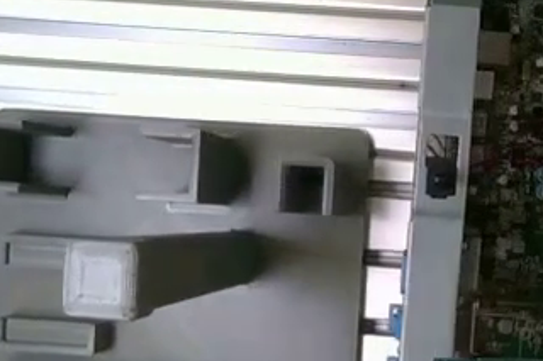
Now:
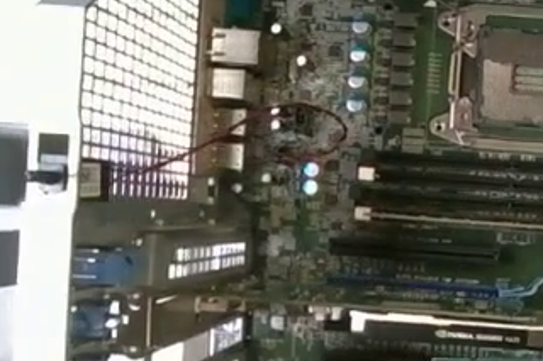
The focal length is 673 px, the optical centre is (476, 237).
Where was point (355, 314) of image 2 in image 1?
out of view
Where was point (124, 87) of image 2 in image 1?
hidden
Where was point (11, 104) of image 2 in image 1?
[222, 103]
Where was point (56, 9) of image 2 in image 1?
[449, 9]
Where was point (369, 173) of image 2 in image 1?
out of view
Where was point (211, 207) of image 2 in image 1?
hidden
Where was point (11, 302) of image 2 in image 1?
[222, 304]
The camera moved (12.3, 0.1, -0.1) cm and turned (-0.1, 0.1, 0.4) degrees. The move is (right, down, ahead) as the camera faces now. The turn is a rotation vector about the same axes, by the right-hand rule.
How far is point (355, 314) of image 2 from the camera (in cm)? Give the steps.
In image 1: out of view, so can't triangulate
Depth ≈ 29.4 cm
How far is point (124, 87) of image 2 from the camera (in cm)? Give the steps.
In image 1: hidden, so can't triangulate
Depth ≈ 26.1 cm
